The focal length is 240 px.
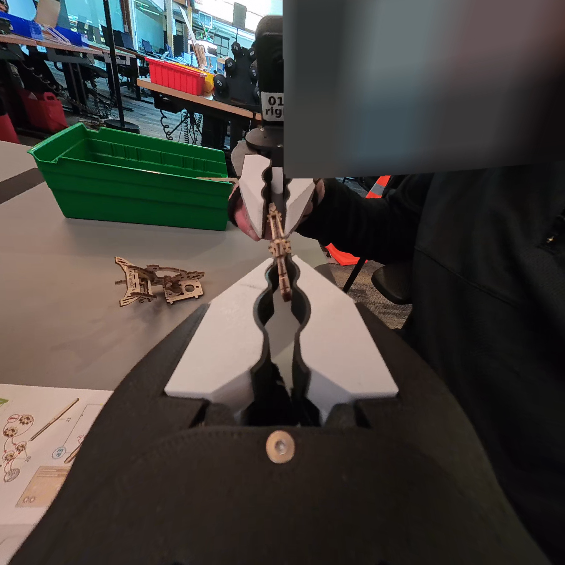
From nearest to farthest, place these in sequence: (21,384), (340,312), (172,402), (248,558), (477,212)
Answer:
(248,558), (172,402), (340,312), (21,384), (477,212)

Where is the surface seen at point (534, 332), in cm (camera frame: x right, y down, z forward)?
(20.1, 4.0, 19.0)

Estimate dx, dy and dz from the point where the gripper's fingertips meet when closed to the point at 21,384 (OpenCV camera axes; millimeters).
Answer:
(-230, 106, 57)

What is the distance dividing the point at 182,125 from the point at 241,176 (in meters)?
4.211

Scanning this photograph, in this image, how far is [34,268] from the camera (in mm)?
306

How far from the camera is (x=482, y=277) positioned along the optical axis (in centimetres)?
22.7

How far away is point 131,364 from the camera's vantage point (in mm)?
245

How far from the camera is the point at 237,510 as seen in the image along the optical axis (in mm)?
41

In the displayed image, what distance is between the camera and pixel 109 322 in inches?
10.80

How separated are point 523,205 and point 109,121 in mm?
4169

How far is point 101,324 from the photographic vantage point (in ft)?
0.886

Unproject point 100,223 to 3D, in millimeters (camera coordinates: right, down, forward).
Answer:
(-314, -102, 409)

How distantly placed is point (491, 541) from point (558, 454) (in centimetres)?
21.1

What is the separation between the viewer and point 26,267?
0.304 metres

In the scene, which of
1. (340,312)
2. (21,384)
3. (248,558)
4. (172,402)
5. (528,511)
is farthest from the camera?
(21,384)

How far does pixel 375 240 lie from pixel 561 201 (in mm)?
230

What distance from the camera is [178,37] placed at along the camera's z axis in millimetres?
4901

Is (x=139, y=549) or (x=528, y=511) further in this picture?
(x=528, y=511)

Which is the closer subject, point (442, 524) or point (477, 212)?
point (442, 524)

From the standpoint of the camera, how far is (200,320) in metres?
0.087

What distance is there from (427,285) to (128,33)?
6.869 m

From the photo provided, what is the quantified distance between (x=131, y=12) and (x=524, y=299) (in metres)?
7.110

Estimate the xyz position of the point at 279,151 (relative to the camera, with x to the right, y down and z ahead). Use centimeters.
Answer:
(-0.3, -13.0, 23.5)

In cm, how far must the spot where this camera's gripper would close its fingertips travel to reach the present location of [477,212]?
22.9

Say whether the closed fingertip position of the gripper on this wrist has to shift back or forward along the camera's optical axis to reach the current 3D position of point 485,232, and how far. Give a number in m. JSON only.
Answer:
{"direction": "forward", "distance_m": 0.079}

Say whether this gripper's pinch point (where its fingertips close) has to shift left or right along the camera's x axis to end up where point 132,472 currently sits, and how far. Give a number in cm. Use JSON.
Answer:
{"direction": "left", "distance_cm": 2.9}

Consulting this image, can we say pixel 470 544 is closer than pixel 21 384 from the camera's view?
Yes
